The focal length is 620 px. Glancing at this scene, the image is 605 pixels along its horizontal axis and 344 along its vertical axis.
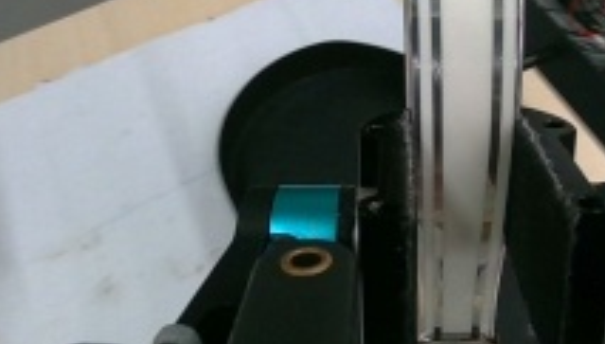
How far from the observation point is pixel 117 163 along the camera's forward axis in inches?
17.01

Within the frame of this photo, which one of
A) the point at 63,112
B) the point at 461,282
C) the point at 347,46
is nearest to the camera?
the point at 461,282

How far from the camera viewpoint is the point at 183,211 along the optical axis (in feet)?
1.324

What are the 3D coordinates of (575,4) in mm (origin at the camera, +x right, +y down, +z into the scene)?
(571, -352, 1212)

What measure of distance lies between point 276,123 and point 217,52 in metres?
0.085

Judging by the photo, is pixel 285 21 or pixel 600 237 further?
pixel 285 21

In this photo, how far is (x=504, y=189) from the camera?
10.0cm

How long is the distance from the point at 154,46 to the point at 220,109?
8.5 centimetres

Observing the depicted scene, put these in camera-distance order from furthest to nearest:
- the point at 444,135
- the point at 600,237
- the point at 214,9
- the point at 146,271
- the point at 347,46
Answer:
the point at 214,9
the point at 347,46
the point at 146,271
the point at 444,135
the point at 600,237

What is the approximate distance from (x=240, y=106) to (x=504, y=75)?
33.1cm

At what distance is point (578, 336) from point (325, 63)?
0.368 metres

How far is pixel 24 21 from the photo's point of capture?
145.7 centimetres

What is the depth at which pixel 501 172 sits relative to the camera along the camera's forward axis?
98mm

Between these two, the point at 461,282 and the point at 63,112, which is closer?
the point at 461,282

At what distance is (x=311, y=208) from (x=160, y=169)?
0.350 metres

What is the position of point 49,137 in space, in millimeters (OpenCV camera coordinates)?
(-171, -24, 453)

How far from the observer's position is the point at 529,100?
0.413m

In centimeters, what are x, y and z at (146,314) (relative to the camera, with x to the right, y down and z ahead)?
(-8.7, 8.0, 37.3)

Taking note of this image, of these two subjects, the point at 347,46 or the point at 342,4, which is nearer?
the point at 347,46

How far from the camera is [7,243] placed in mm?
414

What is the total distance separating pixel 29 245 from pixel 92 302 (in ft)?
0.199

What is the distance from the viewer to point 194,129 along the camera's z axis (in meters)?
0.436

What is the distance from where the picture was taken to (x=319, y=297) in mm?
64
